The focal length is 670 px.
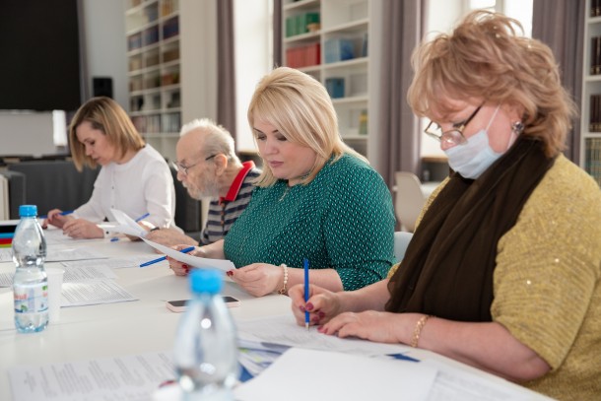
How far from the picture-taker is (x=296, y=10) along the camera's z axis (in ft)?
22.2

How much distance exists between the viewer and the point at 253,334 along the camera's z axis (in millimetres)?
1307

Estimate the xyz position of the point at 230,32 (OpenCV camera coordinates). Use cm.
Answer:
(-80, -191, 762)

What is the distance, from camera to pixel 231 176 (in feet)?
9.07

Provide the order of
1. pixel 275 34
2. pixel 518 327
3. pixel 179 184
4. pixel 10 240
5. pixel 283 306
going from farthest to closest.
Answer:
pixel 275 34 > pixel 179 184 > pixel 10 240 > pixel 283 306 > pixel 518 327

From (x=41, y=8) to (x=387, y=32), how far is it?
167 inches

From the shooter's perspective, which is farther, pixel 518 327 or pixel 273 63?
pixel 273 63

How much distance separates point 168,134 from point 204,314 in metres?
8.19

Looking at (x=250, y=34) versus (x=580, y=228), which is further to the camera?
(x=250, y=34)

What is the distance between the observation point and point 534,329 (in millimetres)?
1093

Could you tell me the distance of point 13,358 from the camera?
4.05 ft

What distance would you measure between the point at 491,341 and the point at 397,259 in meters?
0.94

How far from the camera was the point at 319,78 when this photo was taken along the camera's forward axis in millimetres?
6516

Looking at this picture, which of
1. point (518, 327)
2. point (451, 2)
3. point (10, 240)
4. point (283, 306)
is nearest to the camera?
point (518, 327)

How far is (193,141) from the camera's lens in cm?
280

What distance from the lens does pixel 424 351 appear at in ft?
3.96

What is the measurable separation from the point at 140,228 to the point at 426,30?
3399 mm

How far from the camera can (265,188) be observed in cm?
221

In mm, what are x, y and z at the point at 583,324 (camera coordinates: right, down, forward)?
(506, 222, 1200)

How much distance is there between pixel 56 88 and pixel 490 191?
728 centimetres

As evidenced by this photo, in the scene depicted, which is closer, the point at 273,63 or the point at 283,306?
the point at 283,306

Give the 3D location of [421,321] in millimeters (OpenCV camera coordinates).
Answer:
(222, 223, 1236)

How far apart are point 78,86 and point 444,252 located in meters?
7.28
